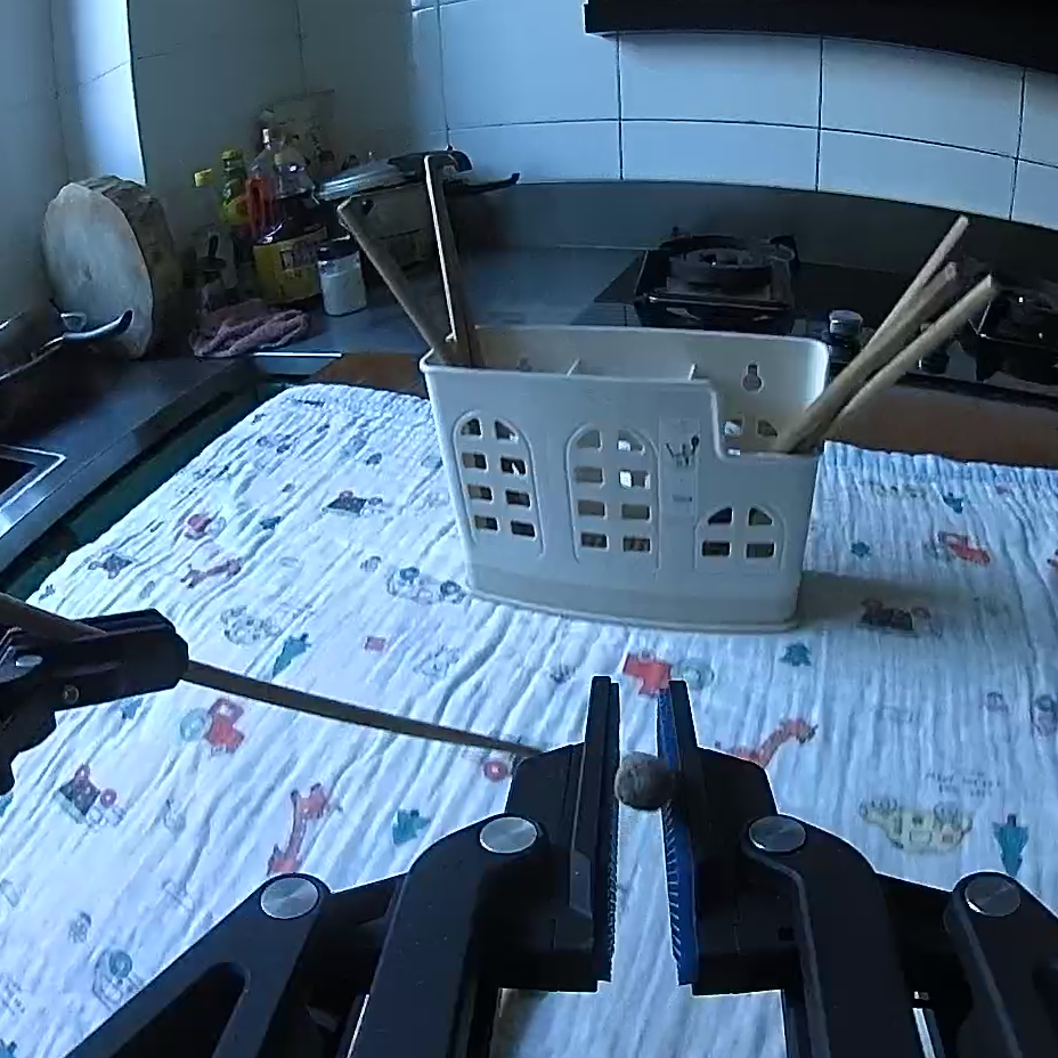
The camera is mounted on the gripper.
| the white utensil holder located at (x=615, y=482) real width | 19 cm |
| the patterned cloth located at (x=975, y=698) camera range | 33 cm |
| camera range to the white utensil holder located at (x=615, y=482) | 34 cm |
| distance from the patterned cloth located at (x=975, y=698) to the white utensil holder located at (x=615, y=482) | 22 cm |
